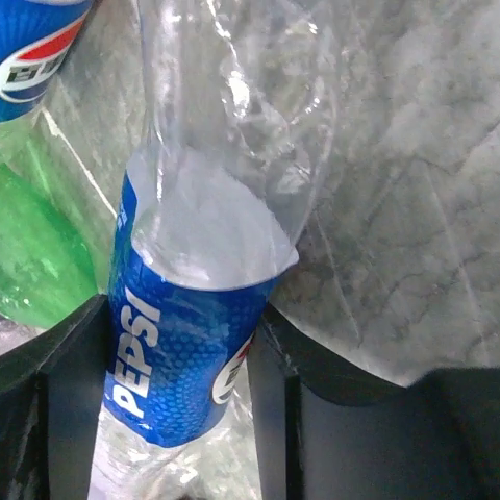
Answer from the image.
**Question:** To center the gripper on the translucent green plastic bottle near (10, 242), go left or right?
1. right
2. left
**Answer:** 2

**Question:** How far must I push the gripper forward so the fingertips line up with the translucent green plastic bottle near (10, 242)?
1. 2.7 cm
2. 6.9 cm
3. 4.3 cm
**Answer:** 2

